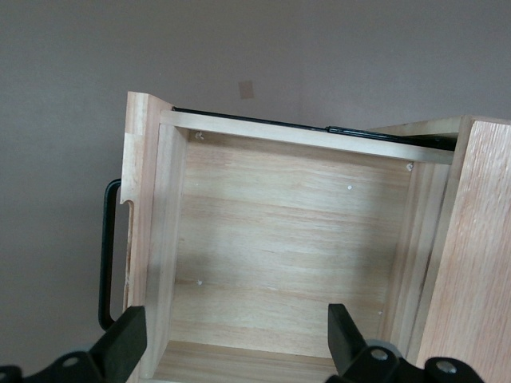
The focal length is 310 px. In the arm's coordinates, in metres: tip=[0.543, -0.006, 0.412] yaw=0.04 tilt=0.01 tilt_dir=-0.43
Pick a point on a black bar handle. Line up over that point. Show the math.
Black bar handle: pixel (105, 319)
Where the gripper would land: (244, 211)
Error right in the image ~ -0.146 m
Error up in the image ~ -0.100 m
Image right, in the arm's axes = (cos(yaw), sin(yaw)) = (cos(0.04), sin(0.04)) = (0.999, 0.040)
Image up, in the arm's axes = (-sin(yaw), cos(yaw)) = (-0.040, 0.999)
Move = error right * image right + error up * image up = -0.146 * (0.999, 0.040) + (-0.100) * (-0.040, 0.999) = (-0.142, -0.106) m
Goal = tip + move = (0.543, -0.006) + (-0.142, -0.106) = (0.401, -0.112) m
Length of the move = sqrt((-0.142)**2 + (-0.106)**2) = 0.177 m
Lined up before the move (within 0.02 m)? 0.177 >= 0.02, so no
